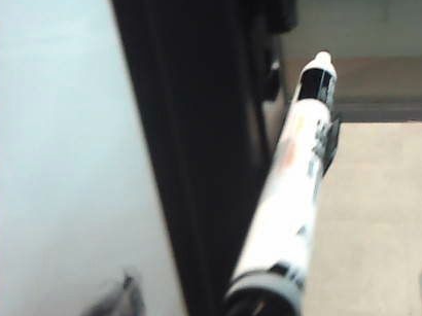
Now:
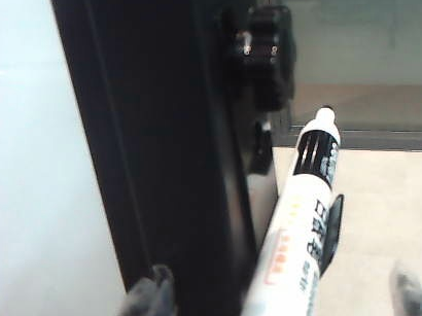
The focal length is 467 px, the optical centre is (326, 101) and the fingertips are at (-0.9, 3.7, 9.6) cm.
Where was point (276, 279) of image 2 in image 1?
[287, 171]
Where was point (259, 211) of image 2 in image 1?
[271, 129]
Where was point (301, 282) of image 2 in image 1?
[307, 172]
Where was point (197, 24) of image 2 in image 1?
out of view
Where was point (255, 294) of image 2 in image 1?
[270, 182]
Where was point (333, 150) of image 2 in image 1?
[331, 83]
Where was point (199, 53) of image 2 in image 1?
out of view
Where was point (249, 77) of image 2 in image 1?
[262, 3]
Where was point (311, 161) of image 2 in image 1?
[312, 90]
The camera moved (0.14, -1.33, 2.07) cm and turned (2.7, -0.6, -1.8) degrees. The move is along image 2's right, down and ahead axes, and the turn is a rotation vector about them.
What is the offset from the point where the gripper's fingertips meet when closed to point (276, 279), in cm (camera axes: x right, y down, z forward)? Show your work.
In image 1: (287, 171)
Lens distortion: small
Corrected for the turn = (287, 171) rotated by (-2.7, 0.6, 1.8) degrees = (289, 192)
Shift in y = 192 - 279 = -87 px
Pixels from centre = 192 - 101 = 91 px
Depth = (focal length * move down - pixels from centre * move ahead) / shift = (467 * (-1.33) - 91 * 2.07) / (-87) = (-621.11 - 188.37) / (-87) = -809.48 / (-87) = 9.3 cm
Right of the camera = (x - centre x) * depth / focal length = (276 - 326) * 9.3 / 467 = -1.0 cm
Down from the camera = (y - centre y) * depth / focal length = (279 - 101) * 9.3 / 467 = 3.5 cm
From the fingertips = (right, down, depth) - fingertips = (-1.0, 3.5, 9.3) - (-0.9, 3.7, 9.6) = (-0.1, -0.2, -0.3) cm
Would the fingertips close on that exact spot? yes
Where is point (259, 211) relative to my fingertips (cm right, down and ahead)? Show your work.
In image 1: (271, 129)
Lens distortion: small
Corrected for the turn = (271, 129) rotated by (-2.7, 0.6, 1.8) degrees = (275, 149)
Shift in y = 149 - 211 = -62 px
Pixels from centre = 149 - 101 = 48 px
Depth = (focal length * move down - pixels from centre * move ahead) / shift = (467 * (-1.33) - 48 * 2.07) / (-62) = (-621.11 - 99.36) / (-62) = -720.47 / (-62) = 11.6 cm
Right of the camera = (x - centre x) * depth / focal length = (259 - 326) * 11.6 / 467 = -1.7 cm
Down from the camera = (y - centre y) * depth / focal length = (211 - 101) * 11.6 / 467 = 2.7 cm
From the fingertips = (right, down, depth) - fingertips = (-1.7, 2.7, 11.6) - (-0.9, 3.7, 9.6) = (-0.8, -1.0, 2.0) cm
Would the fingertips close on that exact spot? no
